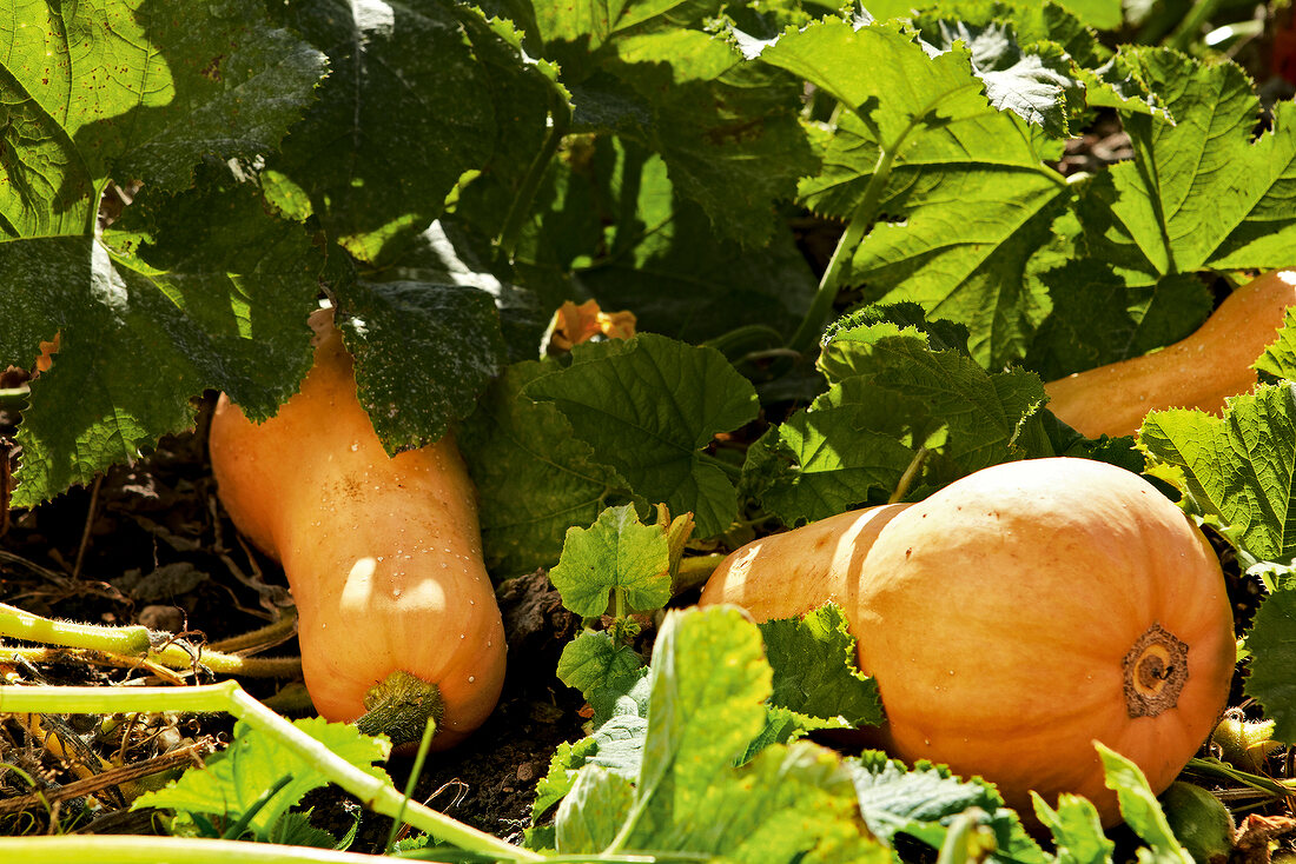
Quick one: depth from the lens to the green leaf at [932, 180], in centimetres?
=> The camera sees the green leaf at [932, 180] at a depth of 83.1cm.
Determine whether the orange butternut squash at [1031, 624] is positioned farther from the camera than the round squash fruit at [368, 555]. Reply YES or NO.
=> NO
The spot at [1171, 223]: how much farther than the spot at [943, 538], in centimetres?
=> How much farther the spot at [1171, 223] is than the spot at [943, 538] from the camera: 18.2cm.
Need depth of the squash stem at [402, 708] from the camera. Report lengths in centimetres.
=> The squash stem at [402, 708] appears at a camera distance of 68.3cm.
